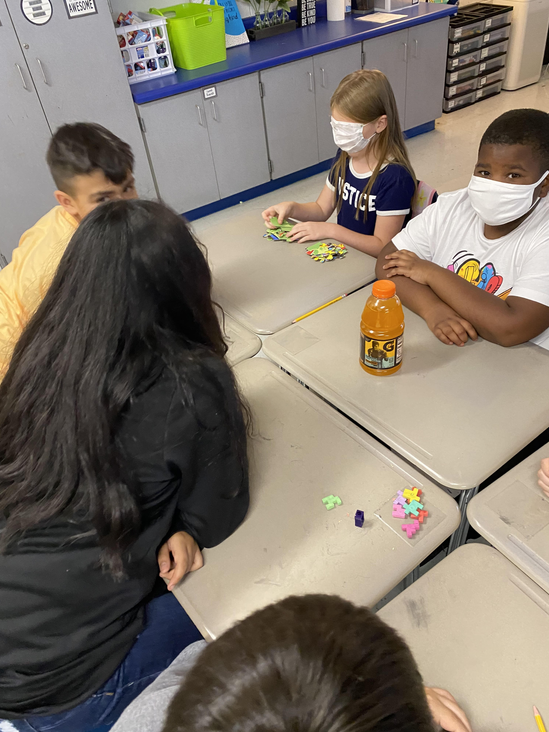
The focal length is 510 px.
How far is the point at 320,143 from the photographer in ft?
12.9

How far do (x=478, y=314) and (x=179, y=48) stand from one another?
299cm

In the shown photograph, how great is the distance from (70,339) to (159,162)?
287cm

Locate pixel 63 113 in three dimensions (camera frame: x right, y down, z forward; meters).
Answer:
(-1.22, -1.45, 2.92)

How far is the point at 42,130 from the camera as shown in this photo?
291 centimetres

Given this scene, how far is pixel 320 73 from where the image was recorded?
11.9 ft

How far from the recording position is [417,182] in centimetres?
190

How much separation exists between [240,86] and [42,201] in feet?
4.86

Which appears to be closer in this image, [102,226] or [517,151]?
[102,226]

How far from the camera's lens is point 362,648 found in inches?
18.8

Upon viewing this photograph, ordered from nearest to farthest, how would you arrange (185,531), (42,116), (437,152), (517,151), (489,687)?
1. (489,687)
2. (185,531)
3. (517,151)
4. (42,116)
5. (437,152)

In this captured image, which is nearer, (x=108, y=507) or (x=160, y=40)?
(x=108, y=507)

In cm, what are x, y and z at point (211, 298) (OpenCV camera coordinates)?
(-13, -14, 107)

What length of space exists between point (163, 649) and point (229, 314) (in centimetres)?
92

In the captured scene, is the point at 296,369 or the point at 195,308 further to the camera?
the point at 296,369

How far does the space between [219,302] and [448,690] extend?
3.86ft

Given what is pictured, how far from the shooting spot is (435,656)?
79cm

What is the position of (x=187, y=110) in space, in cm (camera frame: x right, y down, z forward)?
(-56, -164, 324)

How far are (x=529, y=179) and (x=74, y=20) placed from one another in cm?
264

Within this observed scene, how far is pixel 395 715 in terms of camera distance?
45 cm

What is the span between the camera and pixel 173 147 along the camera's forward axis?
10.9 ft

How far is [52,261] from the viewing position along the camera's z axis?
1461 mm

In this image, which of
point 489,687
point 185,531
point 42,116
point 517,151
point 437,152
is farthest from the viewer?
point 437,152
